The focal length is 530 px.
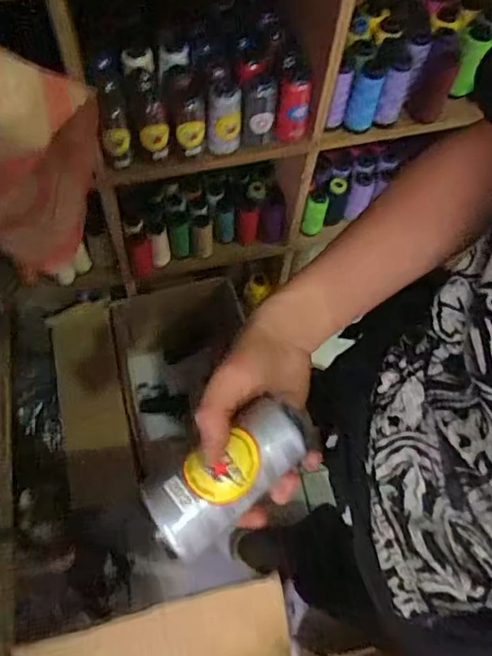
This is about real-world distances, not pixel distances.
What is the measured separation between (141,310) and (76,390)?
0.688 ft

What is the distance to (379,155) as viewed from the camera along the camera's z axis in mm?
1036

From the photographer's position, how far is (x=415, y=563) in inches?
14.66

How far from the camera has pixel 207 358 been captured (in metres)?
1.265

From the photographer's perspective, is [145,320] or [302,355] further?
[145,320]

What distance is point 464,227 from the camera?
0.390m

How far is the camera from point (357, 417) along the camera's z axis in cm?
52.8

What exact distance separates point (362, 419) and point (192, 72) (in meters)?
0.516

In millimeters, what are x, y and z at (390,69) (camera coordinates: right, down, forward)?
(207, -375, 738)

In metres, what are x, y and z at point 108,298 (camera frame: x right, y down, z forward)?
(-0.286, -0.063, 1.068)

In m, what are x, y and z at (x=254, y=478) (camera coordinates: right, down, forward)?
(0.003, 0.090, 0.351)

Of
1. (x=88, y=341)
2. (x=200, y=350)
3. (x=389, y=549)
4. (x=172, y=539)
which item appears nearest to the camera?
(x=172, y=539)

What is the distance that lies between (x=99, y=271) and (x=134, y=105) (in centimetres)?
42.4

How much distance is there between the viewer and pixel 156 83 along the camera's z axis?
2.263ft

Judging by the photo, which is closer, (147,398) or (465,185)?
(465,185)

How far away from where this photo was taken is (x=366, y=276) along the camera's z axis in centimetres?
39.8

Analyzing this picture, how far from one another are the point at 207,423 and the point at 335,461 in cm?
21.5

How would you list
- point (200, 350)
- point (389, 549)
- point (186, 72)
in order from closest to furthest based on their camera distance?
point (389, 549), point (186, 72), point (200, 350)

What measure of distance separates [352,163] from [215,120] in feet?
1.358

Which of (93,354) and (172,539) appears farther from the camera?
(93,354)

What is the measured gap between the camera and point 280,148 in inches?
31.56

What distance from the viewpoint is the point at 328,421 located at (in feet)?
1.729

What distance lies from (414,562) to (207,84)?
607 mm
